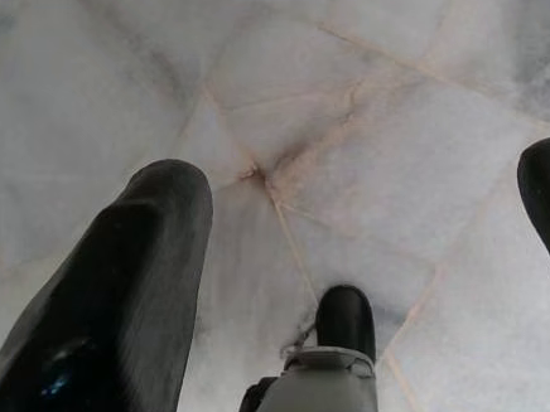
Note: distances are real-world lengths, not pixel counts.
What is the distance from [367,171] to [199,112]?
9.44 inches

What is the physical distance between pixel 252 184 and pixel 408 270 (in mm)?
228

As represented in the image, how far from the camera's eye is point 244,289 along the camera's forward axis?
0.670m

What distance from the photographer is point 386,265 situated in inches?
25.30

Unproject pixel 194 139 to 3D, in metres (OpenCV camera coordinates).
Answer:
(-0.107, -0.090, 0.692)

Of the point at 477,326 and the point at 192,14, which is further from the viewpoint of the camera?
the point at 192,14

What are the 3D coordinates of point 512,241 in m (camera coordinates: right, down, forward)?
(0.298, 0.045, 0.620)

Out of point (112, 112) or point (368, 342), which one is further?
point (112, 112)

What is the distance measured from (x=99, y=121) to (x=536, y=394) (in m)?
0.670

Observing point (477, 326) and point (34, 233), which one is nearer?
point (477, 326)

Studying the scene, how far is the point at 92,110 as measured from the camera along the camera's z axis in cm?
72.1

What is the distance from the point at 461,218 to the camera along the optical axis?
0.631 m

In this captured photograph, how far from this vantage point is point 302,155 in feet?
2.185

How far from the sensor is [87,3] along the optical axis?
0.733 m

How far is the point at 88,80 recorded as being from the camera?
2.379ft

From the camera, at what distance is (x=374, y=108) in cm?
65.4

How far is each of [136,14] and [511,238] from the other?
1.935 ft

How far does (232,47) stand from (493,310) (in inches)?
19.04

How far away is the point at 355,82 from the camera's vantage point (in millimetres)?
660

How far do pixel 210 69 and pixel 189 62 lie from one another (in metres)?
0.031

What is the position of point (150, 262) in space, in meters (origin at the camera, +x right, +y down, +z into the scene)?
(-0.016, 0.008, 0.070)
